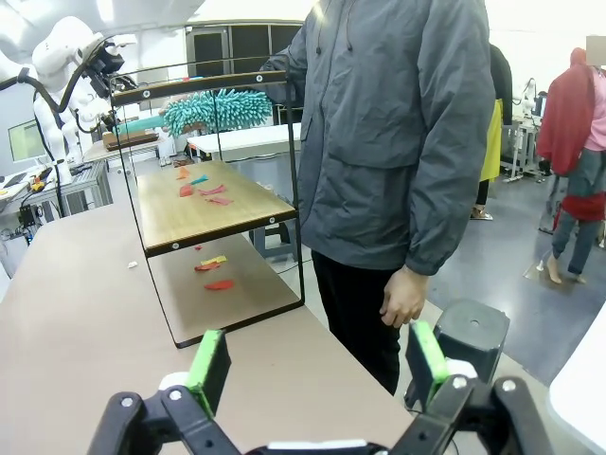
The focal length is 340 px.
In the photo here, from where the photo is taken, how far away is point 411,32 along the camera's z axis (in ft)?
1.471

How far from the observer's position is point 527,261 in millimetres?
2065

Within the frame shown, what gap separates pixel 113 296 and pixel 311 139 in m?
0.495

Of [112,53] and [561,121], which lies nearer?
[112,53]

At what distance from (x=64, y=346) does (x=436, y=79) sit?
2.345 ft

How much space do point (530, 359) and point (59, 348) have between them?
1773mm

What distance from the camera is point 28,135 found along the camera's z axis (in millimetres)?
2281

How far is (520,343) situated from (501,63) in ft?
7.078

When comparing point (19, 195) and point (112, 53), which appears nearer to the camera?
point (112, 53)

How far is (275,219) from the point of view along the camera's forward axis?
1.468 feet

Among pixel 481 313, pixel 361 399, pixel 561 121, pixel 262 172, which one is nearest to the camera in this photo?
pixel 361 399

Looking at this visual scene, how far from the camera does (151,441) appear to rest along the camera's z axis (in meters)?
0.086

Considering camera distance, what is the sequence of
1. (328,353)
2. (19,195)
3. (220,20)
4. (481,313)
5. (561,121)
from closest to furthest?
(328,353)
(481,313)
(561,121)
(19,195)
(220,20)

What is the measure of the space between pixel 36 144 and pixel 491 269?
12.613 ft

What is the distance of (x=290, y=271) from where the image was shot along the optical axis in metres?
2.313

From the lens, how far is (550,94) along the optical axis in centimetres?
148.5

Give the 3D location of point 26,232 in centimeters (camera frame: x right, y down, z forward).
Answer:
(-199.0, -2.5, 187.8)

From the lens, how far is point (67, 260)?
2.296ft

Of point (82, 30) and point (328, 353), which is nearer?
point (328, 353)

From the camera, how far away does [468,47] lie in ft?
1.329

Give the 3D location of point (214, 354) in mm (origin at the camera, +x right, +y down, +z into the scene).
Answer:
(-33, 44, 121)

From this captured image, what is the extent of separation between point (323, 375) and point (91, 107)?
2.510 m

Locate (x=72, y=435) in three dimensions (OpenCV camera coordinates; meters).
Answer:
(-0.281, 0.243, 0.296)
